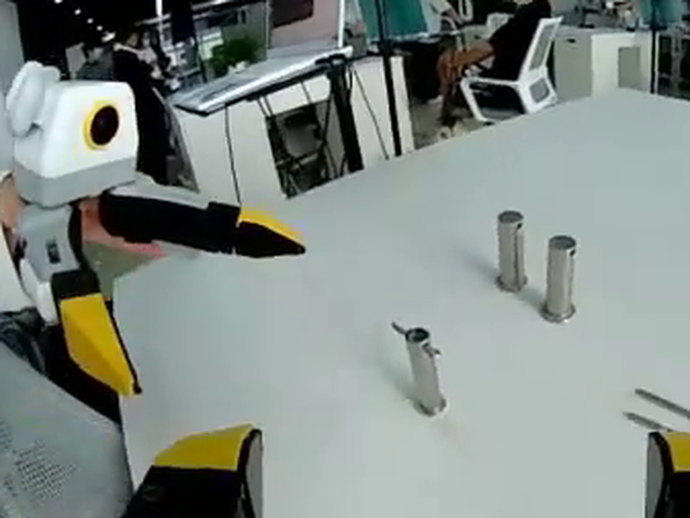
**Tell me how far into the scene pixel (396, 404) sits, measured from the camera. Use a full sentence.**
From the viewpoint of this photo, pixel (396, 404) is 266 millimetres away.

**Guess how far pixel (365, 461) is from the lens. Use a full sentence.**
Looking through the camera, pixel (365, 461) is about 234 millimetres away.

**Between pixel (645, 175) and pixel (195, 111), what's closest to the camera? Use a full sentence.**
Looking at pixel (645, 175) and pixel (195, 111), what sits nearer the lens is pixel (645, 175).

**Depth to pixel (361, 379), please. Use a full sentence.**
In camera coordinates, pixel (361, 379) has a depth of 293 millimetres.

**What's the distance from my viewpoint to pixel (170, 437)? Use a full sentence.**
Pixel (170, 437) has a depth from the camera of 280 millimetres.

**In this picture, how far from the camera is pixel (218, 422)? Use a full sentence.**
The camera is separated from pixel (218, 422) by 284 millimetres.

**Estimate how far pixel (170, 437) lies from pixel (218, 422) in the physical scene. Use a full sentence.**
In the real scene, pixel (218, 422) and pixel (170, 437) are separated by 40 millimetres, point to point.

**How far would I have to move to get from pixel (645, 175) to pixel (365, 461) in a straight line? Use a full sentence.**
Measured in 3D, the distance from pixel (645, 175) to pixel (365, 461) is 494 millimetres.

